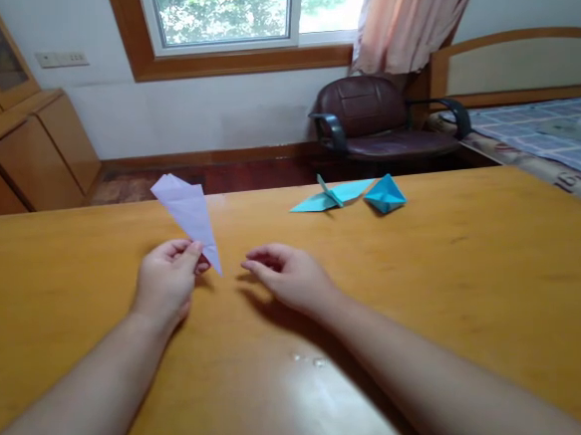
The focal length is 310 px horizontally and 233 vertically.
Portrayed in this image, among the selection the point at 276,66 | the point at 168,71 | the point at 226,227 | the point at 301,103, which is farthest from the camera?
the point at 301,103

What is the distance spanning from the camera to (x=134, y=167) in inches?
69.77

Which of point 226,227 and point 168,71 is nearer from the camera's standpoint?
point 226,227

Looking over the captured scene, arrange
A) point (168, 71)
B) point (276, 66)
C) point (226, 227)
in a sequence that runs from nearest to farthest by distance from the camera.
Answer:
point (226, 227), point (168, 71), point (276, 66)

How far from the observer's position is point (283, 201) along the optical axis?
1.988 feet

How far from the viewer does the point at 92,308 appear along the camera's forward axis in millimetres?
410

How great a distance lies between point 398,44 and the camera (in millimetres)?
1475

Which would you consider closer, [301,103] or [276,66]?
[276,66]

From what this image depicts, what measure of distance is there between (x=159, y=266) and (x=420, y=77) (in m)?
1.951

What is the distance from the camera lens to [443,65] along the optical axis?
5.225ft

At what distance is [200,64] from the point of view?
4.423ft

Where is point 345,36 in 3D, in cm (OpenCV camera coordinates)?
(31.0, -128.5, 154.6)

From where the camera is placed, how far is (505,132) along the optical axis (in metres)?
1.565

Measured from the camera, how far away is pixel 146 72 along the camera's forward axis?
51.62 inches

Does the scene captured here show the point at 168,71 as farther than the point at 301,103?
No

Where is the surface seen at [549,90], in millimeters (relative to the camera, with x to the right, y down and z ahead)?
(1379, -927, 1855)

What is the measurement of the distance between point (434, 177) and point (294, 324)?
495mm

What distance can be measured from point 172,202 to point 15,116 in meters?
1.186

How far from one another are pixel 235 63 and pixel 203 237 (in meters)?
1.481

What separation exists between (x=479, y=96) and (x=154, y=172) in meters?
1.933

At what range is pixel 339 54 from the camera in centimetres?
156.7

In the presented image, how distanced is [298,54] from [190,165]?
1029 millimetres

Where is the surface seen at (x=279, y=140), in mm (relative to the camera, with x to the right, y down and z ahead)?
(-66, -640, 1920)
